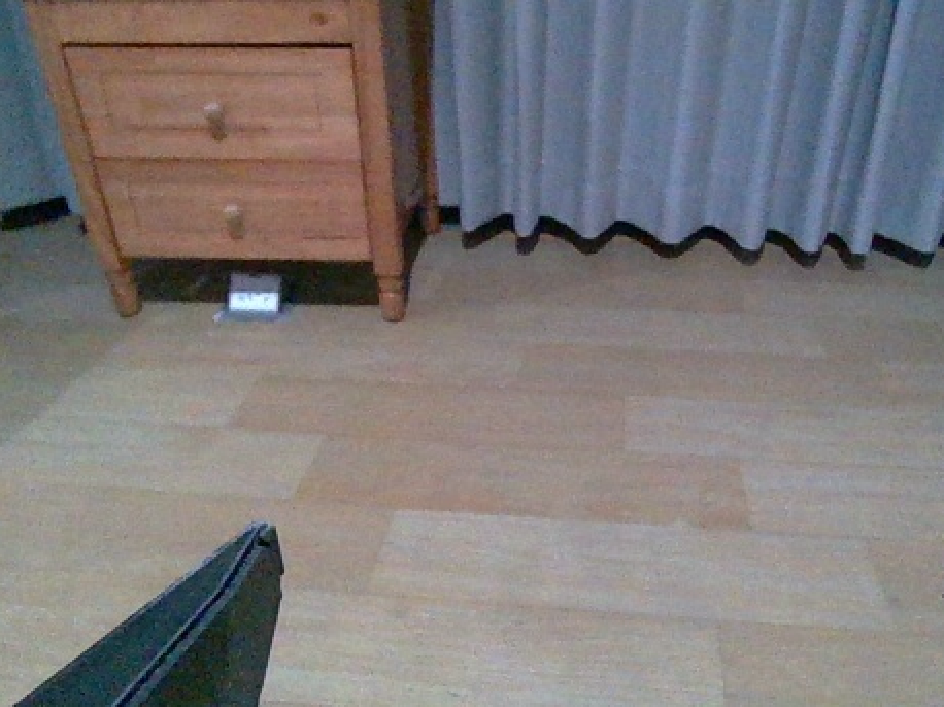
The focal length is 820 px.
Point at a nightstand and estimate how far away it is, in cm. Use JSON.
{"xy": [242, 102], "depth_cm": 108.5}
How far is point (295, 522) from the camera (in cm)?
91.1
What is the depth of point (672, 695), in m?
0.720
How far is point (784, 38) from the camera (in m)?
1.247
